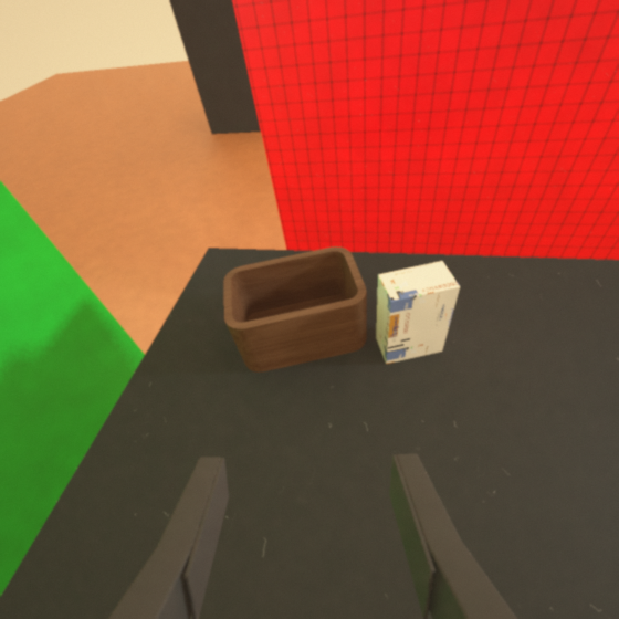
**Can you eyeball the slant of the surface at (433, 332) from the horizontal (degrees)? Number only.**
90

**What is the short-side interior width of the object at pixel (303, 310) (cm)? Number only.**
7.7

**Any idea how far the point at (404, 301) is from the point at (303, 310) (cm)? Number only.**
9.4

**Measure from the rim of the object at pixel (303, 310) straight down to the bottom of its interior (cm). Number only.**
7.0

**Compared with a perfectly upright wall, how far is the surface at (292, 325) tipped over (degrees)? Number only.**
0

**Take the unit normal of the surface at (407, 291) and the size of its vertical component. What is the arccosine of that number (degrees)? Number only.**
2

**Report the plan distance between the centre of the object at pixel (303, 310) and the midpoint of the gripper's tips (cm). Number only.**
22.8

